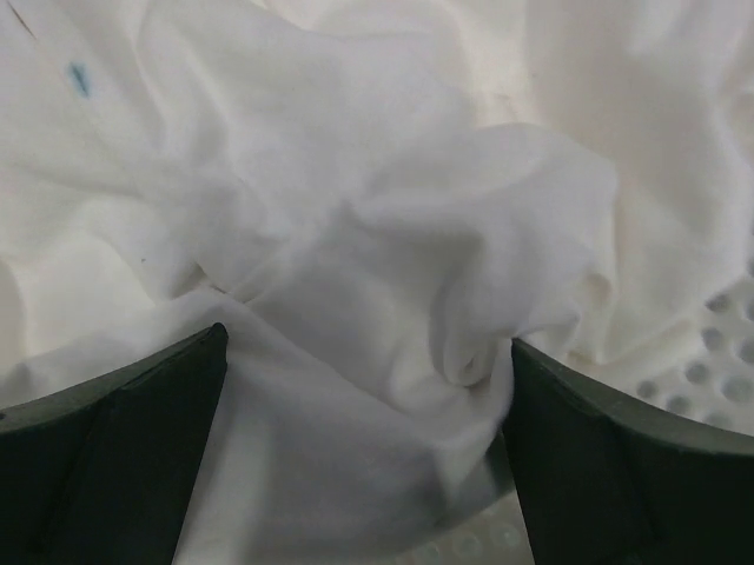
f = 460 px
from the fingertips, is the white cloth seen at (x=284, y=158) under 0.1 m away Answer: yes
